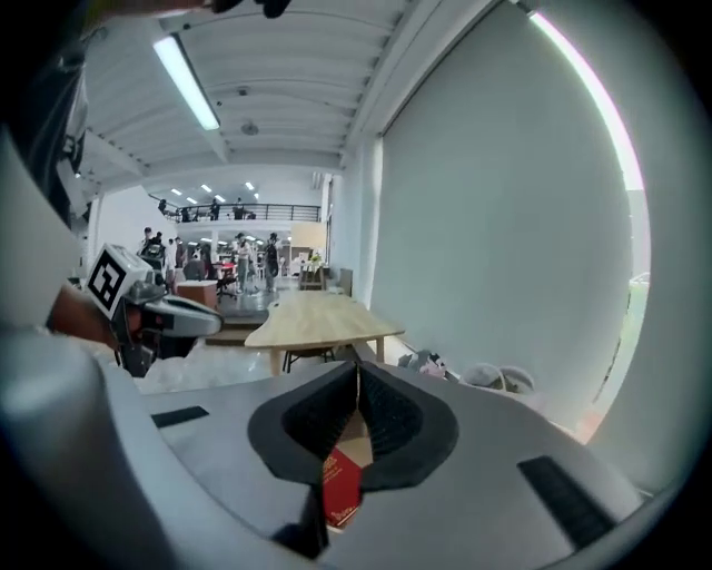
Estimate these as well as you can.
Q1. Give me the range from the camera to the spot at pixel <452, 234>.
A1. The distance from the camera to the spot at pixel <452, 234> is 31.8 inches.

Q2. depth from camera for the spot at pixel <286, 213>
A2. The spot at pixel <286, 213> is at a depth of 139.5 inches.

Q3. Can you tell how far the spot at pixel <409, 350> is from the camera?
A3. The spot at pixel <409, 350> lies at roughly 46.2 inches from the camera.

Q4. Which of the spot at pixel <491, 256> and the spot at pixel <235, 161> is at the greater distance from the camera?
A4. Between the spot at pixel <491, 256> and the spot at pixel <235, 161>, the more distant from the lens is the spot at pixel <235, 161>.

